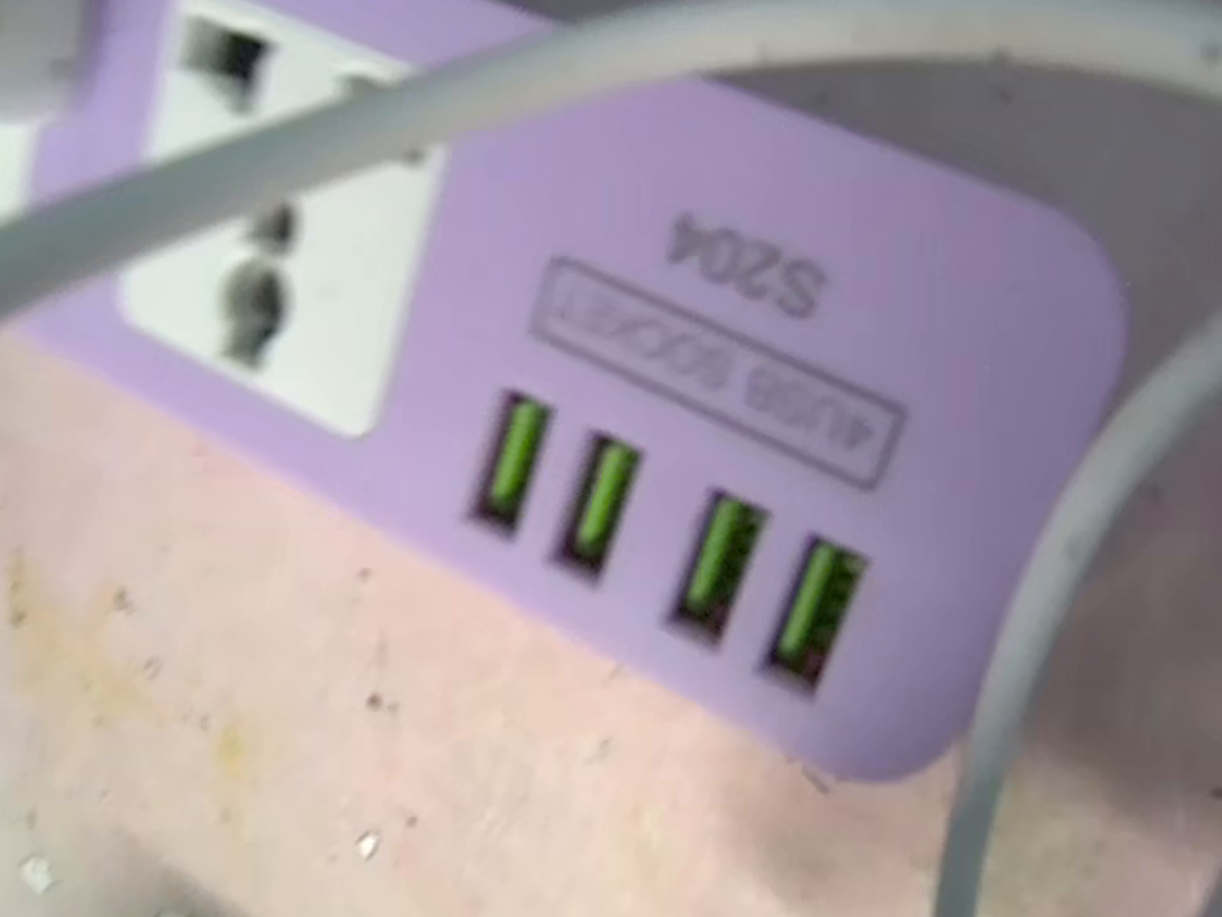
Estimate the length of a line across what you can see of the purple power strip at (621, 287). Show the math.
Real size ≈ 4.7 cm
Edge pixels: (469, 574), (728, 89)
Apparent size = √((728 - 469)² + (574 - 89)²) = 550 px
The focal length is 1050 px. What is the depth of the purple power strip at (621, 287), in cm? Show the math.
Distance = focal length × real size / apparent size = 1050 × 4.7 / 550 = 9.0 cm
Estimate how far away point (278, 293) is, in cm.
10.8
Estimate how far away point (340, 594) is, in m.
0.149
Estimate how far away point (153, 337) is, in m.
0.109
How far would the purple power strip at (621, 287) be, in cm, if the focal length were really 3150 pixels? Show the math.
Distance = focal length × real size / apparent size = 3150 × 4.7 / 550 = 26.9 cm
